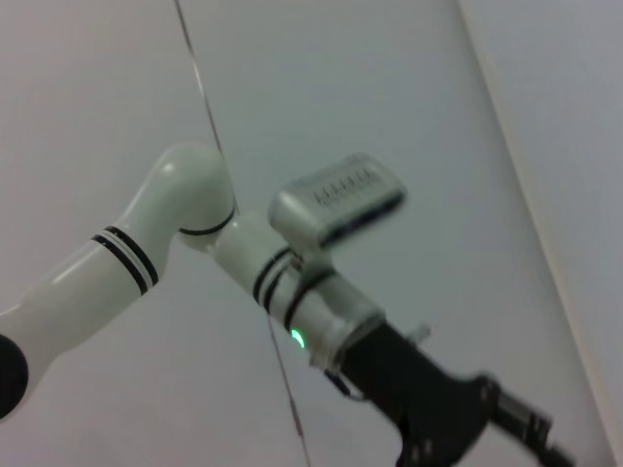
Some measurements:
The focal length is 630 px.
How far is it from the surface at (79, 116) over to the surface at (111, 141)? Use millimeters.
50 mm.
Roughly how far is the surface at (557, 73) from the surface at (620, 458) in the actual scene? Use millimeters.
556 mm.
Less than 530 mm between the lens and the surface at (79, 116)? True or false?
False.
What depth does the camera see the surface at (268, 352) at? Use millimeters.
840 mm.
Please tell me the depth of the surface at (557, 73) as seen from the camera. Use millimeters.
851 mm.
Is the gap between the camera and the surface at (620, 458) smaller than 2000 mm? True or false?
True.
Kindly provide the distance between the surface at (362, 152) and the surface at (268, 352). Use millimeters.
316 mm.
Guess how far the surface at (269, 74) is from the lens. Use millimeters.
891 mm.
